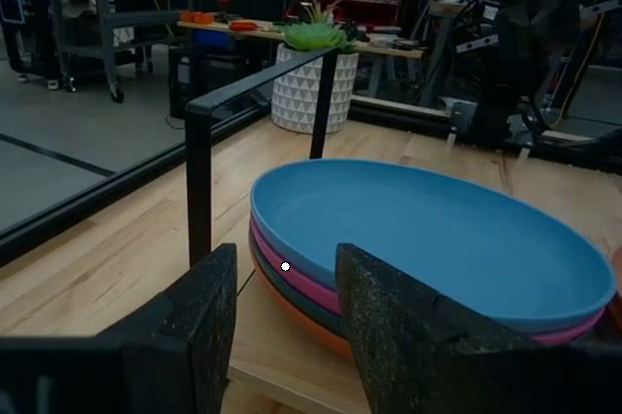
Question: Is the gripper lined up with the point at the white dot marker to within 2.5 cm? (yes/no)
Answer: No.

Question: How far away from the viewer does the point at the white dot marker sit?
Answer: 21.4 cm.

